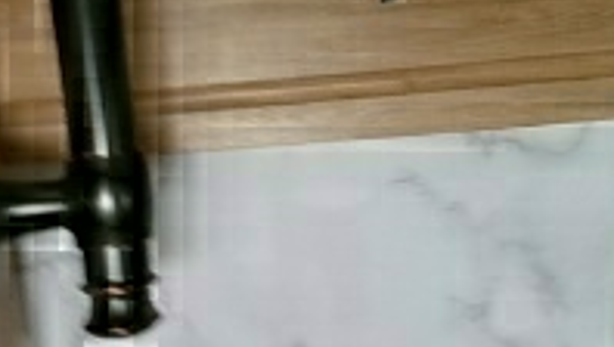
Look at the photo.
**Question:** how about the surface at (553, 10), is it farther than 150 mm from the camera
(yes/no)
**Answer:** yes

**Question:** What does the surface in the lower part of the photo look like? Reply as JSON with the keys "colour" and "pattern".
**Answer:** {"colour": "white", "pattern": "grey marble veins"}

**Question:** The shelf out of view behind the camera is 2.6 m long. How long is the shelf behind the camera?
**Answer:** 2.6 m

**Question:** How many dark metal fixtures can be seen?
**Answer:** Just one

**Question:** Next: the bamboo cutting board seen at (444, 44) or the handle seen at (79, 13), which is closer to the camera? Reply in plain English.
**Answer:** The handle is nearer.

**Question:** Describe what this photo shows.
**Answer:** A shiny, dark metal fixture with a side arm stands at the left of the photo. Behind it, a light brown wooden surface with a groove runs across the top. Below that is a pale, marble-like surface with grey veins.

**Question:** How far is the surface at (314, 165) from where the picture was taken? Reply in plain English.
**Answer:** About 370 mm from the camera.

